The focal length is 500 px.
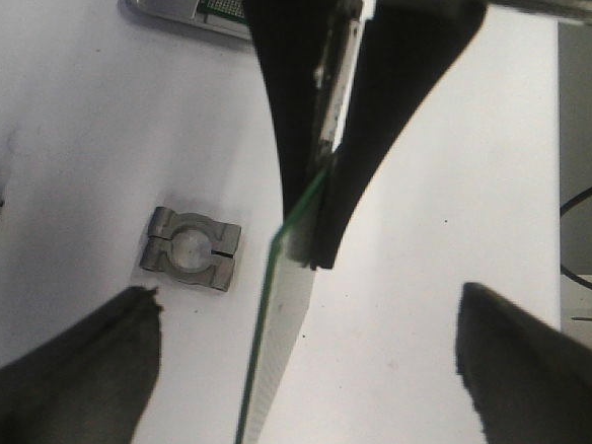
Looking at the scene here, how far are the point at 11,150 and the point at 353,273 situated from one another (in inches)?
8.69

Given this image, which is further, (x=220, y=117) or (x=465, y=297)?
(x=220, y=117)

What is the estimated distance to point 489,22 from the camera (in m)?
0.383

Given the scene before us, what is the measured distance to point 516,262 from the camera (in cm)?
33.0

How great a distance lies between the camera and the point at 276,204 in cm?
31.8

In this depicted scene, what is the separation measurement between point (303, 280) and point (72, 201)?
21.4 centimetres

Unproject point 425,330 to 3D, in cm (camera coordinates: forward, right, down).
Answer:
(30.9, 8.0, 6.7)

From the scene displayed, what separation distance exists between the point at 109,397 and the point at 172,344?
0.199 metres

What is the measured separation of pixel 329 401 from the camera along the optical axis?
0.290 meters

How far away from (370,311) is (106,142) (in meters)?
0.195

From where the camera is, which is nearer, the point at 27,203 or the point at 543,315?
the point at 27,203

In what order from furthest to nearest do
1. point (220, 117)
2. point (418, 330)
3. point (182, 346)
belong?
point (220, 117) > point (418, 330) > point (182, 346)

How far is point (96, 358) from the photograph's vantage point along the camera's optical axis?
0.088 metres

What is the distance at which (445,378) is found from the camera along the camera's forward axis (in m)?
0.303

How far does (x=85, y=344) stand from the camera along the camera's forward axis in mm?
88

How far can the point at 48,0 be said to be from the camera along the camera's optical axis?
1.097 ft

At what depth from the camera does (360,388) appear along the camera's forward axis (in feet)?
0.965

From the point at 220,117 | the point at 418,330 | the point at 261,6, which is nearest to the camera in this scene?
the point at 261,6

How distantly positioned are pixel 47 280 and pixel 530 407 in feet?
0.891

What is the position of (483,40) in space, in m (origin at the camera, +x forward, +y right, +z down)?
(0.377, 0.144, -0.140)

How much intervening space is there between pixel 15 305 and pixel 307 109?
24.3 centimetres

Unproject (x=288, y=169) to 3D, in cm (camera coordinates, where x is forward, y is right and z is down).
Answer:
(11.8, -0.2, -1.3)
